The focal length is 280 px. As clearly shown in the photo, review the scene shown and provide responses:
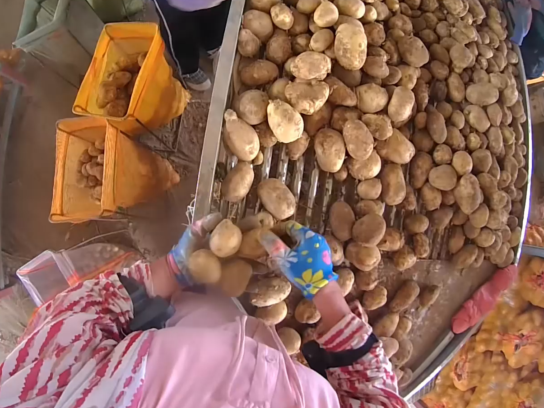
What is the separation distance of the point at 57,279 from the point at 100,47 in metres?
0.814

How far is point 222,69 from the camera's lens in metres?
0.442

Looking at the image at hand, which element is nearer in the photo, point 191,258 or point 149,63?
point 191,258

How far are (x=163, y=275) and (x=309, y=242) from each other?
0.222 m

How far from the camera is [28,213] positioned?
3.436 feet

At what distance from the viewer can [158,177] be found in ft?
3.471

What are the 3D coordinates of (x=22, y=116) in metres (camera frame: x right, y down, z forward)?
(-1.371, -0.458, 1.011)

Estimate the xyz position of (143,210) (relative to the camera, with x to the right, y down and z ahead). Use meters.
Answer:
(-0.583, 0.037, 1.171)

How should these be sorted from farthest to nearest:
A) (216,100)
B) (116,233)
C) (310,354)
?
(116,233), (216,100), (310,354)

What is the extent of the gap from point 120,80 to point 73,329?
2.785ft

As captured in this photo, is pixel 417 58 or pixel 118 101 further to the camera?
pixel 118 101

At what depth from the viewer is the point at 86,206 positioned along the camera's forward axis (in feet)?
2.818

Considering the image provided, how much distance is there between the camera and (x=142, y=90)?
65.5 cm

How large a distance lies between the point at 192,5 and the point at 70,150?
642 mm

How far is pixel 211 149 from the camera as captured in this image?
1.466 ft

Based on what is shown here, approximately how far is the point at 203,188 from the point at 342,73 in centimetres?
34.6

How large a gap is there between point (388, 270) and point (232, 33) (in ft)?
1.981

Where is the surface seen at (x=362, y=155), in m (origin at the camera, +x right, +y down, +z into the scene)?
(0.163, -0.085, 0.475)

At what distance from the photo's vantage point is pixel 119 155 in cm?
70.7

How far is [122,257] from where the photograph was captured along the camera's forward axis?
1065 millimetres

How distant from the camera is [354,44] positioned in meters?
0.426

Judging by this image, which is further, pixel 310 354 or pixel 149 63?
pixel 149 63

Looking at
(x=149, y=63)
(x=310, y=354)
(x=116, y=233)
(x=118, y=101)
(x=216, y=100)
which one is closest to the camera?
(x=310, y=354)
